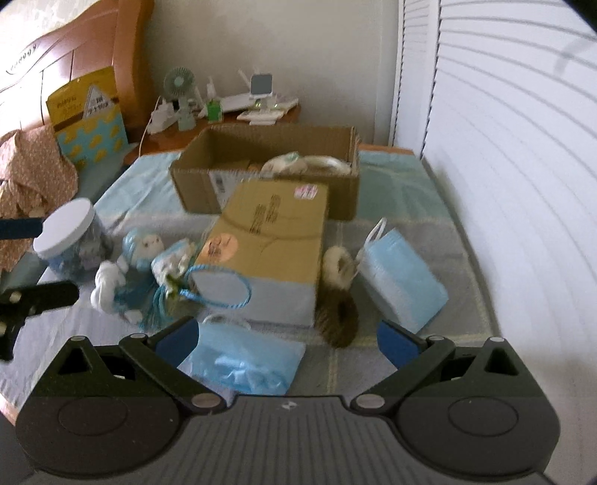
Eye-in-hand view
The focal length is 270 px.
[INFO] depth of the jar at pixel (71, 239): 24cm.
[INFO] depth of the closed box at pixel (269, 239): 22cm.
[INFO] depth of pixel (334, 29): 69cm.
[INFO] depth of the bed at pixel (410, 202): 34cm.
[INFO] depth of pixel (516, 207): 20cm.
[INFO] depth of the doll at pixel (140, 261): 26cm.
